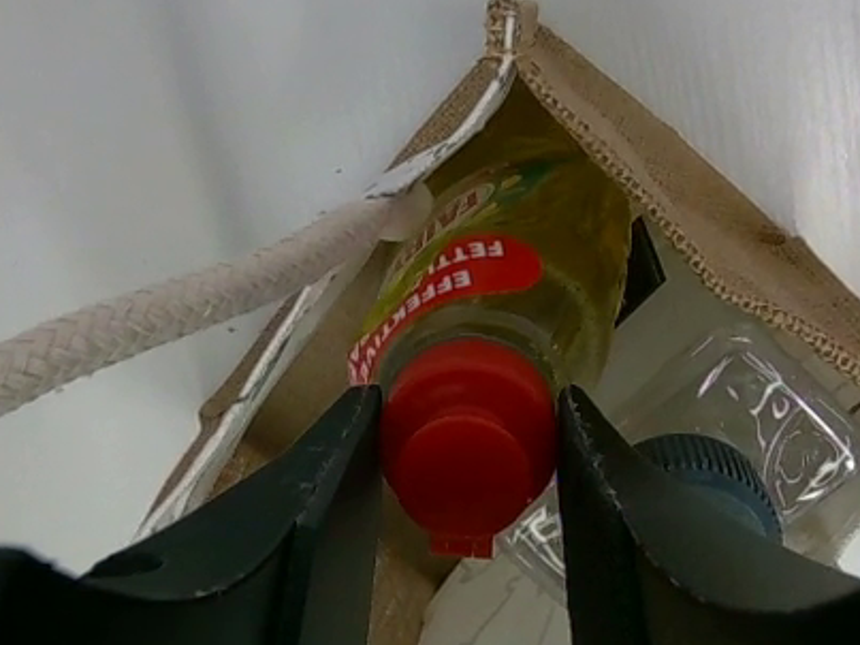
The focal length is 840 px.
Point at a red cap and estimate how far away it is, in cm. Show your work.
Pixel: (470, 421)
Opposite edges: (406, 510), (530, 361)
Span in the image = √((530 − 406)² + (510 − 361)²) = 194 px
Actual span ≈ 3.1 cm
Depth = focal length × actual span ÷ span in the image = 840 × 3.1 ÷ 194 = 13.4 cm
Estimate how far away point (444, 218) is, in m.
0.19
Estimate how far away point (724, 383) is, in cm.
16.6
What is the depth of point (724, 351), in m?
0.17
